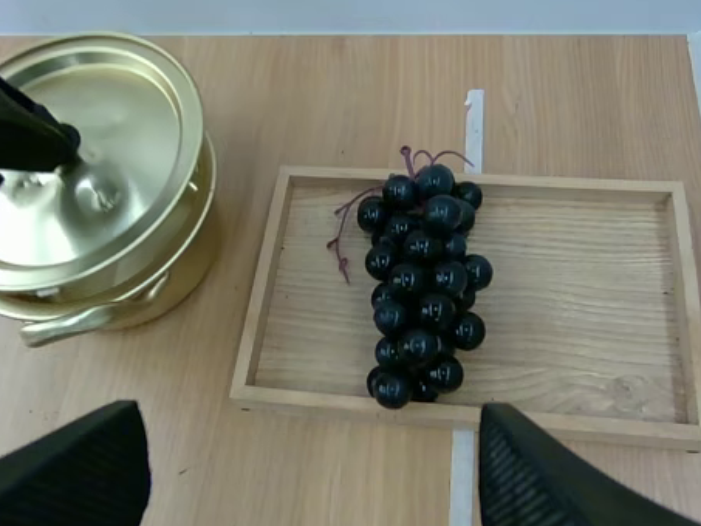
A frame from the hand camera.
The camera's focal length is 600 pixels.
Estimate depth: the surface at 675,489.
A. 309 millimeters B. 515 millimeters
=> A.
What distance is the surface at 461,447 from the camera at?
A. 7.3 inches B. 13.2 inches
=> B.
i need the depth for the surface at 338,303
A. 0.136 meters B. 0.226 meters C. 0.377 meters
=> C.
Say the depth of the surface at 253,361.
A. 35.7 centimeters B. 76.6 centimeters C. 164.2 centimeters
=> A.
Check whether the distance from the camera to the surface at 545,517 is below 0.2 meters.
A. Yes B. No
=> A.
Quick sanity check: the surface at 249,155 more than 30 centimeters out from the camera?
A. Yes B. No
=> A.
